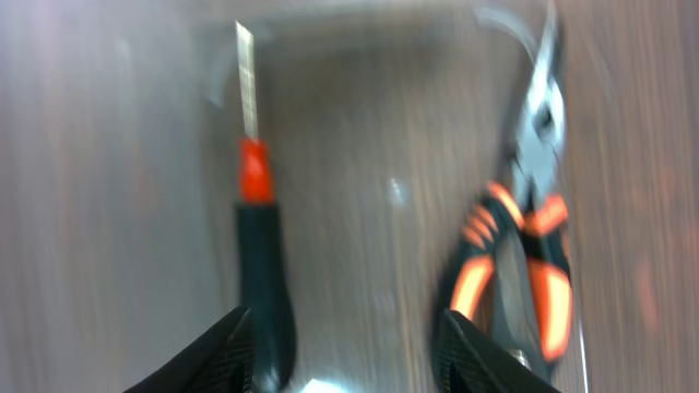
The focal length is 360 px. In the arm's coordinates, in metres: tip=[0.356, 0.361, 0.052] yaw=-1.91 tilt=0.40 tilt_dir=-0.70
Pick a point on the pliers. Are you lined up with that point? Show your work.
Pliers: pixel (520, 211)
Where the gripper would land: (326, 267)
Offset right in the picture ≈ 0.077 m
Offset up in the picture ≈ 0.026 m
Picture right, in the arm's axes = (cos(yaw), sin(yaw)) = (cos(-1.91), sin(-1.91)) = (-0.333, -0.943)
Picture up, in the arm's axes = (-sin(yaw), cos(yaw)) = (0.943, -0.333)
Move = offset right * picture right + offset up * picture up = 0.077 * (-0.333, -0.943) + 0.026 * (0.943, -0.333) = (-0.001, -0.081) m
Goal = tip + move = (0.356, 0.361) + (-0.001, -0.081) = (0.355, 0.280) m
Length of the move = sqrt((-0.001)^2 + (-0.081)^2) = 0.081 m
Lined up (within 0.02 m)? 0.081 >= 0.02, so no
